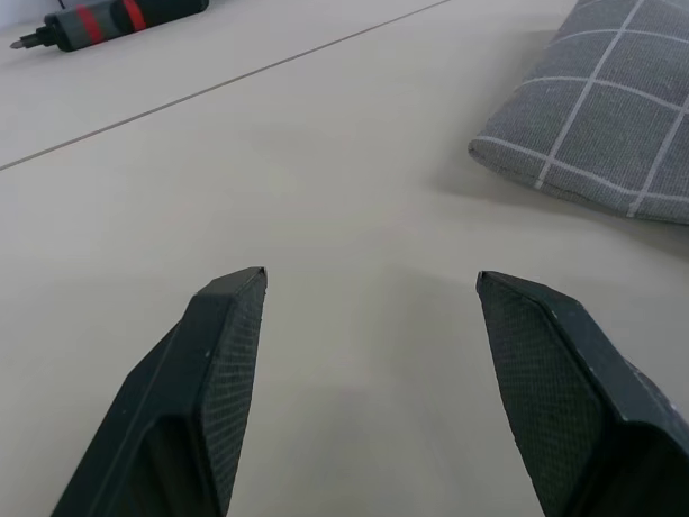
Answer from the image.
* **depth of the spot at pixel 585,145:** 15.3 centimetres
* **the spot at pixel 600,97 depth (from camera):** 15.8 centimetres
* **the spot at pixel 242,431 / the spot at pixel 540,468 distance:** 5.0 centimetres
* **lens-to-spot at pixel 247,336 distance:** 8.0 centimetres
